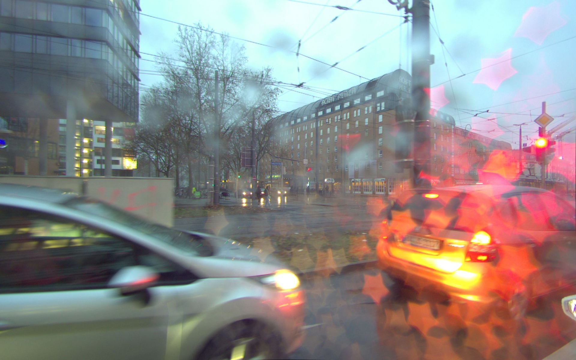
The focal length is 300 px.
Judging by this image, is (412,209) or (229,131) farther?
(229,131)

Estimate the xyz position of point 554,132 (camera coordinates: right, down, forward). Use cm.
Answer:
(978, -175, 1091)

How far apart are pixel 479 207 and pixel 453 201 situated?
76cm

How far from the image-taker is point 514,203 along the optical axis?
3.80 metres

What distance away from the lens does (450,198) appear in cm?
383

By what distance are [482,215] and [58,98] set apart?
127 feet

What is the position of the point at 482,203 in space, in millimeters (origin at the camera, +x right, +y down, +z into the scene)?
(2099, 220, 3223)

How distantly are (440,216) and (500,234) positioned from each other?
81 centimetres

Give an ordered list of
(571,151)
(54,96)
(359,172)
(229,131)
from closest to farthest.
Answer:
(571,151)
(54,96)
(229,131)
(359,172)

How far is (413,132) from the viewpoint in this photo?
7230mm

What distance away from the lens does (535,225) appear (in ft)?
12.3

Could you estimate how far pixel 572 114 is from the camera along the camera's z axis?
34.7 feet

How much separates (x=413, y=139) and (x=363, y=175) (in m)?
70.2

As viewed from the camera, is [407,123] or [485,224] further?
[407,123]

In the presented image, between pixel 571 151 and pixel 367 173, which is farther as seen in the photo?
pixel 367 173

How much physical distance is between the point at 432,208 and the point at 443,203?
0.18m

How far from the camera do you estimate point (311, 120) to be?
22062mm

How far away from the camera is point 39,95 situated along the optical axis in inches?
1166

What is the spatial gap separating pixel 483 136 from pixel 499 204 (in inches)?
418

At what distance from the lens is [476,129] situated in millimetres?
12320

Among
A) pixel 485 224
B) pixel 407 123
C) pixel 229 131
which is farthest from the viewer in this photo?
pixel 229 131

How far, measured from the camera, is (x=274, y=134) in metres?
64.3

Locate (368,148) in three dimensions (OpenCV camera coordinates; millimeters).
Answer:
(19724, -8235, 74580)
